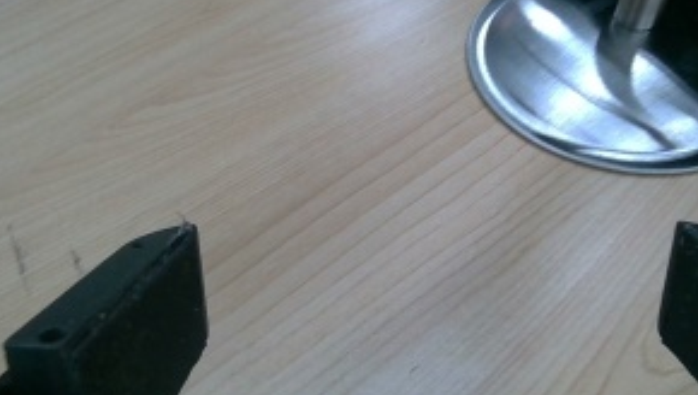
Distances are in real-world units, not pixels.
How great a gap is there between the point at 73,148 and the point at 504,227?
0.202 m

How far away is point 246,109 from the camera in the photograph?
0.836ft

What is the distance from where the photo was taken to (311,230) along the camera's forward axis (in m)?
0.211

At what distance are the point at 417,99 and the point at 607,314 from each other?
0.124 metres

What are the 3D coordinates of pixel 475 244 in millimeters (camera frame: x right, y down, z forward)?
(49, 18, 198)

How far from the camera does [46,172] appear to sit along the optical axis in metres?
0.248

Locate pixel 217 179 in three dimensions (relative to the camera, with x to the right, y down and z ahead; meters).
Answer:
(-0.057, -0.008, 0.232)

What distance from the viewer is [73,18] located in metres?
0.320

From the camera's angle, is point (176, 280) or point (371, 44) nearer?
point (176, 280)

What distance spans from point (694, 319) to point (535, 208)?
0.123 metres

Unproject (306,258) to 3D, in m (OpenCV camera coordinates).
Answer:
(-0.016, 0.024, 0.204)

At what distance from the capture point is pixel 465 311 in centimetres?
18.3

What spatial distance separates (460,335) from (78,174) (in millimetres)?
185

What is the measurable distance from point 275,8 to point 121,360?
26.2 centimetres

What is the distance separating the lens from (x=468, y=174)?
0.217 m

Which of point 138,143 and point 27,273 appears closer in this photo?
point 27,273

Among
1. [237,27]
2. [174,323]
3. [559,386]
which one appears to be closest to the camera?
[174,323]

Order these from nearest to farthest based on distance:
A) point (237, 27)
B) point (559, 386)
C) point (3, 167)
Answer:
point (559, 386), point (3, 167), point (237, 27)

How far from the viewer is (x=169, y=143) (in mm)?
249

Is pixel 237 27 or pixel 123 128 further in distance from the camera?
pixel 237 27

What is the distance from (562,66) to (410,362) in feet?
0.504

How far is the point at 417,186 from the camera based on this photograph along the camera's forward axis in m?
0.217

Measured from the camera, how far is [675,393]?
15.7 centimetres
